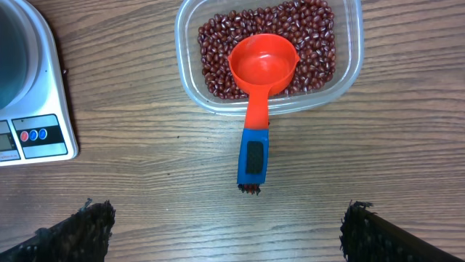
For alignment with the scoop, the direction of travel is right.
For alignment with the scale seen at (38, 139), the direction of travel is left.
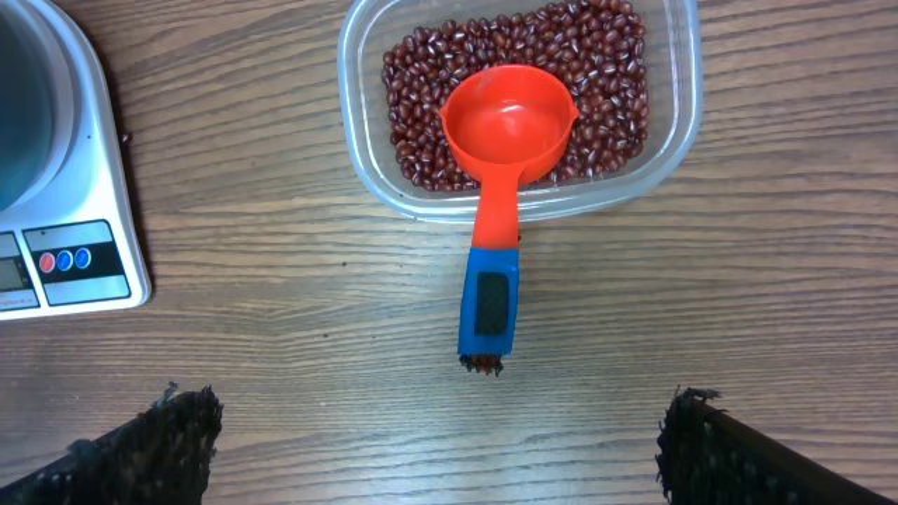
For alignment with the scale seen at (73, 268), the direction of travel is left.
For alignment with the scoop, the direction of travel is right.
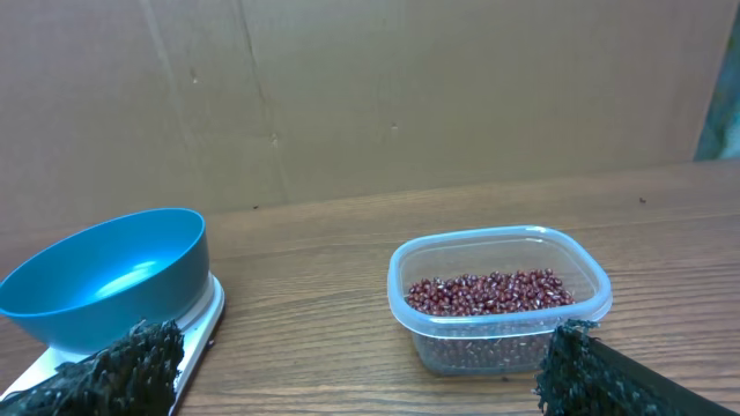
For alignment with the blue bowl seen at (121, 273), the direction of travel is left.
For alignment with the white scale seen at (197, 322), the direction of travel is left.
